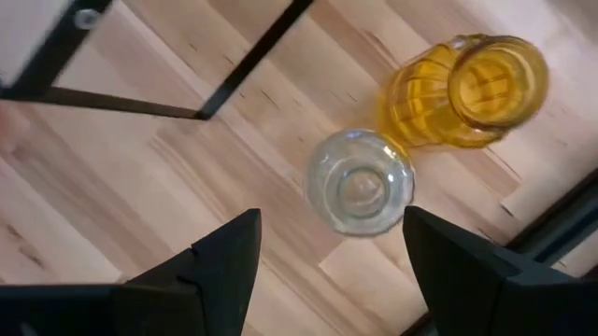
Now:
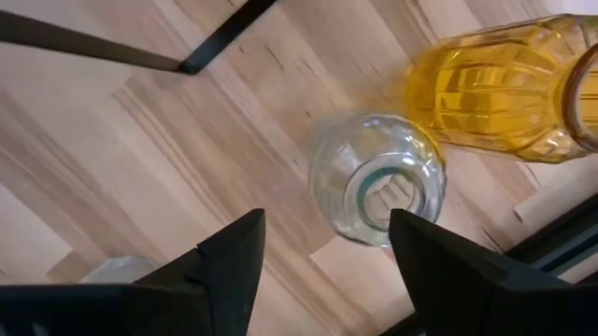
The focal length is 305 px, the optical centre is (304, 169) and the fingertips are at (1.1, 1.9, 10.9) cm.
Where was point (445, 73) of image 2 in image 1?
[395, 90]
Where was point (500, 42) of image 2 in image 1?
[419, 61]
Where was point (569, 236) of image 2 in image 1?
[556, 224]
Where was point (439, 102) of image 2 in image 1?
[395, 113]
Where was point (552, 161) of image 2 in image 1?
[476, 145]
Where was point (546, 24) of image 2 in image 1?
[444, 44]
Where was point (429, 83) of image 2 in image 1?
[389, 100]
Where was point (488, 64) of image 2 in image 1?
[413, 78]
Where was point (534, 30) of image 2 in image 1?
[437, 49]
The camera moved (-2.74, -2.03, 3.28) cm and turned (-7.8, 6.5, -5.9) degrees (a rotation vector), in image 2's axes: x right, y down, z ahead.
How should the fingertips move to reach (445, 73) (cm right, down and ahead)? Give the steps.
Match in image 1: (395, 90)
Lens distortion: small
Without the rotation = (395, 90) rotated by (7.8, -6.5, 5.9) degrees = (371, 55)
Shift in x = 371 - 445 = -74 px
Pixels from centre = 371 - 304 = 67 px
Depth = (focal length * move right - pixels from centre * move ahead) / shift = (305 * (-2.74) - 67 * 3.28) / (-74) = (-835.7 - 219.76) / (-74) = -1055.46 / (-74) = 14.3 cm
Right of the camera = (x - centre x) * depth / focal length = (445 - 304) * 14.3 / 305 = 6.6 cm
Down from the camera = (y - centre y) * depth / focal length = (73 - 169) * 14.3 / 305 = -4.5 cm
From the fingertips = (right, down, depth) - fingertips = (6.6, -4.5, 14.3) - (1.1, 1.9, 10.9) = (5.5, -6.4, 3.4) cm
If I closed now, would that point be between the fingertips? no
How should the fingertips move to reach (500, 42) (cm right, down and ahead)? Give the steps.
Match in image 1: (419, 61)
Lens distortion: small
Without the rotation = (419, 61) rotated by (7.8, -6.5, 5.9) degrees = (399, 28)
Shift in x = 399 - 500 = -101 px
Pixels from centre = 399 - 304 = 95 px
Depth = (focal length * move right - pixels from centre * move ahead) / shift = (305 * (-2.74) - 95 * 3.28) / (-101) = (-835.7 - 311.6) / (-101) = -1147.3 / (-101) = 11.4 cm
Right of the camera = (x - centre x) * depth / focal length = (500 - 304) * 11.4 / 305 = 7.3 cm
Down from the camera = (y - centre y) * depth / focal length = (42 - 169) * 11.4 / 305 = -4.7 cm
From the fingertips = (right, down, depth) - fingertips = (7.3, -4.7, 11.4) - (1.1, 1.9, 10.9) = (6.2, -6.6, 0.5) cm
If I closed now, would that point be between the fingertips? no
